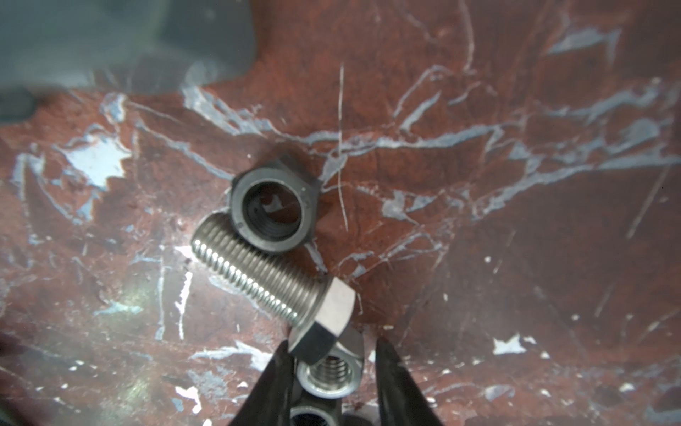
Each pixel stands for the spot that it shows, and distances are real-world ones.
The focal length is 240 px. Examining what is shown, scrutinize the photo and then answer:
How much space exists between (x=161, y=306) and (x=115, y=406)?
0.232 ft

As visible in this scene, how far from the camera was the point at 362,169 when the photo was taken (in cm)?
7.4

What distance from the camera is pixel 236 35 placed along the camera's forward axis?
6.1cm

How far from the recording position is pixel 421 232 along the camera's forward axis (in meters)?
0.079

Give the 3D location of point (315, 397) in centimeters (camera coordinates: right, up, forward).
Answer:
(-0.6, -6.5, 9.1)

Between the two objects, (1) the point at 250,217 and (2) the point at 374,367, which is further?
(2) the point at 374,367

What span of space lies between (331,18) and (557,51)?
0.058 metres

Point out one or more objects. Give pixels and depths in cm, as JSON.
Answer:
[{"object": "silver nut", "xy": [348, 383], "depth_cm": 8.7}]

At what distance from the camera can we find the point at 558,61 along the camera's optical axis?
0.202ft

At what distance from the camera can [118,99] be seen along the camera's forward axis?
72 mm

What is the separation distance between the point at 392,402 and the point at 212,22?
10.8 cm

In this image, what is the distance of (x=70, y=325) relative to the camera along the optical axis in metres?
0.103

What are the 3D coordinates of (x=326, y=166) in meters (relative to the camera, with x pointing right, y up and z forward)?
(-0.002, 0.014, 0.074)

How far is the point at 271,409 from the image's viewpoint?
2.52 inches

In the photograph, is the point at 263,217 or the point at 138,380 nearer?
the point at 263,217

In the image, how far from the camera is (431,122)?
6.8 cm

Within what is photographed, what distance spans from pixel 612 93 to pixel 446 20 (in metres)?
0.048
